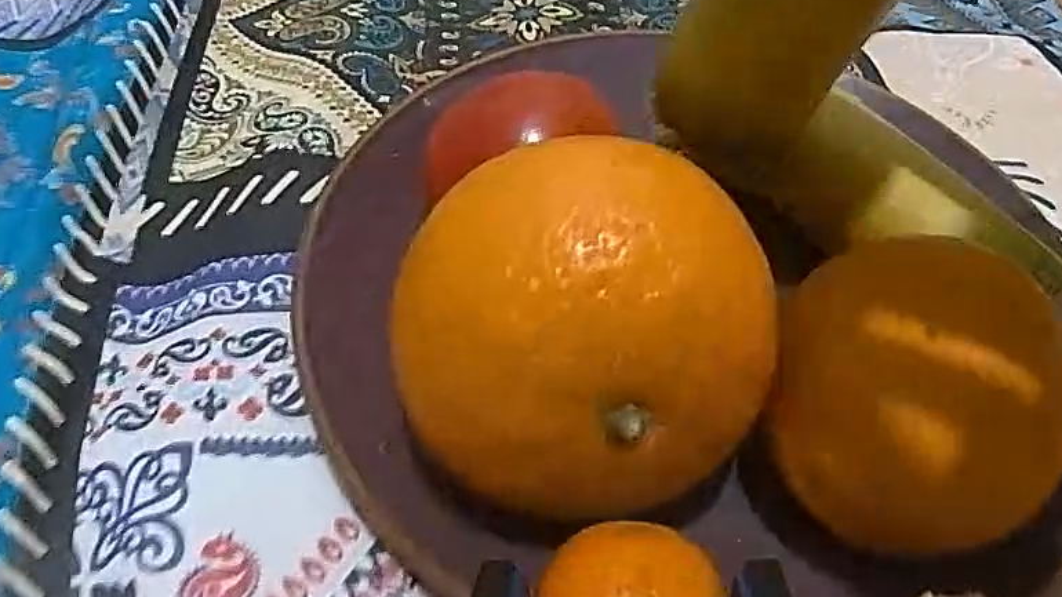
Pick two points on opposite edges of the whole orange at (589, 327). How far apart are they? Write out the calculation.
Physical size ≈ 6.5 cm
Opposite edges: (393, 383), (771, 277)
Size in the image = √((771 - 393)² + (383 - 277)²) = 393 px
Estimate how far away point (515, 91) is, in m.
0.172
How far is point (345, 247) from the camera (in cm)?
18.0
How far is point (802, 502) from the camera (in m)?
0.158
